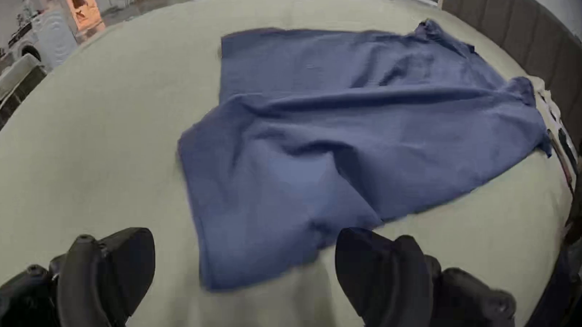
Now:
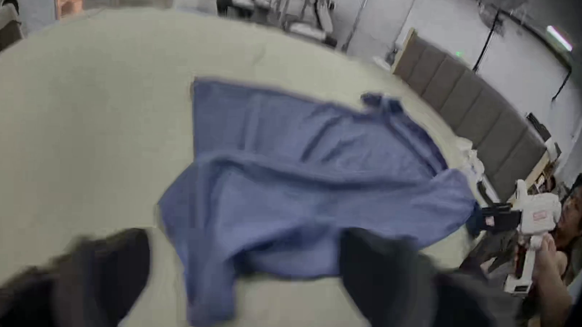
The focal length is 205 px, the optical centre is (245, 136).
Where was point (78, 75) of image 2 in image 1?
[82, 104]
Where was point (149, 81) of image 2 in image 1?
[156, 87]
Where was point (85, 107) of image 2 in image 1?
[86, 143]
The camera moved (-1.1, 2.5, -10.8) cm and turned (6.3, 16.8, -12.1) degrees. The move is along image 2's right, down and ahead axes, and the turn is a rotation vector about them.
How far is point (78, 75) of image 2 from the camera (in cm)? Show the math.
In image 1: (82, 104)
Lens distortion: too large to triangulate
Depth ~ 30.9 cm
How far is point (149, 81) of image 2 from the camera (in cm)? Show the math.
In image 1: (156, 87)
Lens distortion: too large to triangulate
Depth ~ 34.0 cm
